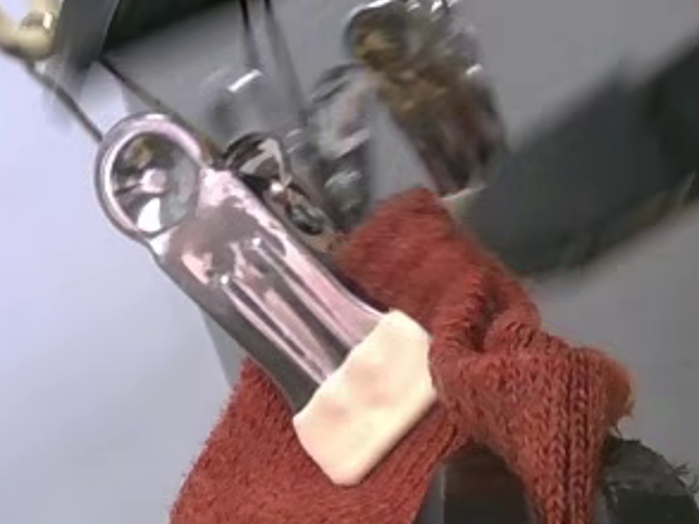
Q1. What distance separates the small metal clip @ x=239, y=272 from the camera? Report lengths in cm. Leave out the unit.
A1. 12.7

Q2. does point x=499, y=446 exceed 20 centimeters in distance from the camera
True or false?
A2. False.

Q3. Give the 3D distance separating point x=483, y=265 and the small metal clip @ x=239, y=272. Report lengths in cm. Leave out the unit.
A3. 3.2

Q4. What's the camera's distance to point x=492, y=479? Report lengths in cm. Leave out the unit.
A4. 7.6

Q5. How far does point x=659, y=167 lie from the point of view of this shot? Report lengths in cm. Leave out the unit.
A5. 11.7

